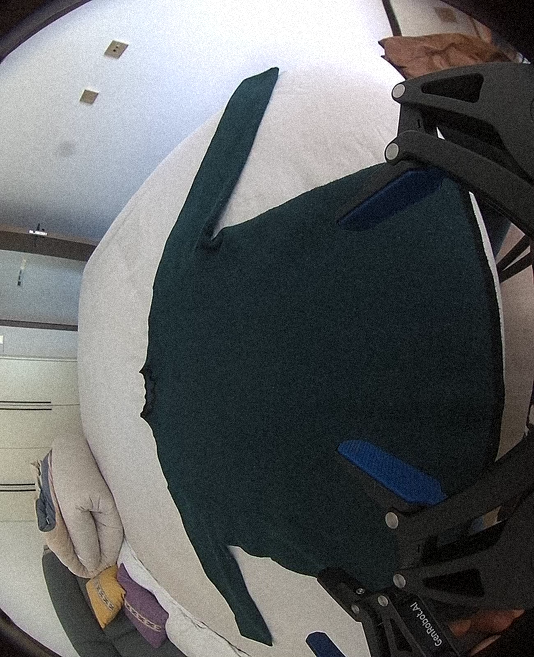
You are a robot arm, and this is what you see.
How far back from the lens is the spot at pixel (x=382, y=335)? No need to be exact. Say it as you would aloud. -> Eight inches
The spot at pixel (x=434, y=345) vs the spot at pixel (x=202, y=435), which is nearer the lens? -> The spot at pixel (x=434, y=345)
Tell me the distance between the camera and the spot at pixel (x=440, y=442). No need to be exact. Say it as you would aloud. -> Six inches
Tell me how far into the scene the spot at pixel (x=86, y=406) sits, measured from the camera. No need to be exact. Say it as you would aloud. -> Forty-two inches
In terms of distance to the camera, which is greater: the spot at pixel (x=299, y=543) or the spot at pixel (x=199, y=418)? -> The spot at pixel (x=199, y=418)
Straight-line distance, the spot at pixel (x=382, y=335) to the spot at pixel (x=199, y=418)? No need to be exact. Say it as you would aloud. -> Eleven inches
